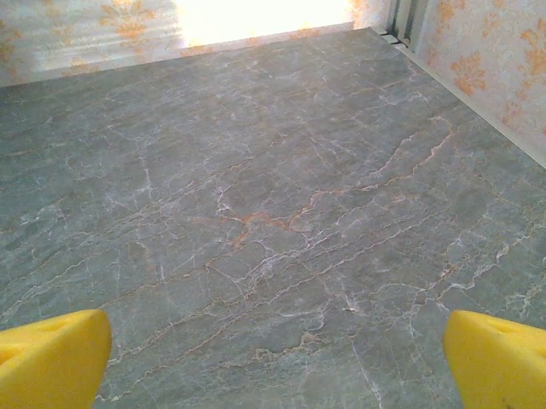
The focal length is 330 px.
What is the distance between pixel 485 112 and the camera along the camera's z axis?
280 mm

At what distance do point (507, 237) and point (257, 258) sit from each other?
5.80 inches

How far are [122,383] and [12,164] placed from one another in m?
0.214

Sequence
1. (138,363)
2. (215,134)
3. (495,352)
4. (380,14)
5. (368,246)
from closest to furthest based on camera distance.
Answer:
(495,352), (138,363), (368,246), (215,134), (380,14)

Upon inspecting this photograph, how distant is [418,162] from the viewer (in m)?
0.242

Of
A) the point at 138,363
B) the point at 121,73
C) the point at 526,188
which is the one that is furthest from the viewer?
the point at 121,73

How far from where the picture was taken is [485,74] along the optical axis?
14.07 inches

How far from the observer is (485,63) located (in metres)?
0.353

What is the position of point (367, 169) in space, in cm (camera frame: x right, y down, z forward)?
(6.5, -2.3, 23.9)

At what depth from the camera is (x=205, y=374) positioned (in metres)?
0.152

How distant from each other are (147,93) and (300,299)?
264 mm

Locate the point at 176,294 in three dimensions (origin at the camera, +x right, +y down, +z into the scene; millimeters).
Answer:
(-54, 50, 180)

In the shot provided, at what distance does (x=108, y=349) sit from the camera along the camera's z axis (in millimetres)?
97

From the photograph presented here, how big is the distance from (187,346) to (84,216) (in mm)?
121

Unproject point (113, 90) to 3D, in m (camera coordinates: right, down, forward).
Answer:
(-0.167, -0.114, 0.338)

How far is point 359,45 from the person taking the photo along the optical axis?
1.253 feet

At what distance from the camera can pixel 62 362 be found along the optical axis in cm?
7.5

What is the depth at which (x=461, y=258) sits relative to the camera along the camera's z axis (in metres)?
0.187

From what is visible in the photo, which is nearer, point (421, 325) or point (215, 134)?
point (421, 325)

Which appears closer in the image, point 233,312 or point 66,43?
point 233,312

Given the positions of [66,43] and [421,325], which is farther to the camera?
[66,43]

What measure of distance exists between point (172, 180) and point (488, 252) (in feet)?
0.682
